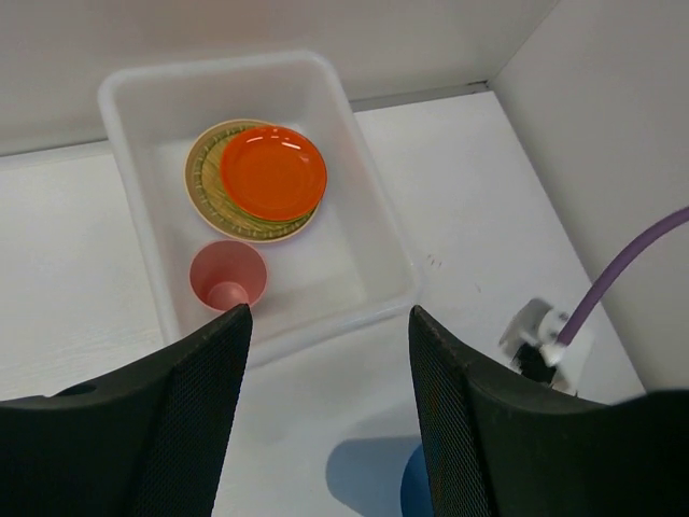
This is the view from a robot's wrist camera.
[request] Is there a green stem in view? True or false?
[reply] False
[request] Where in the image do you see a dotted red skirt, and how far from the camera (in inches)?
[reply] Can't see any dotted red skirt
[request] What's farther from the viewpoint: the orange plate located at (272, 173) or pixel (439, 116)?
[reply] Pixel (439, 116)
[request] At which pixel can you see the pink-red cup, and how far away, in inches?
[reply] (227, 277), 22 inches
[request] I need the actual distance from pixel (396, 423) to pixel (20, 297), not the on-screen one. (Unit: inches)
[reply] 20 inches
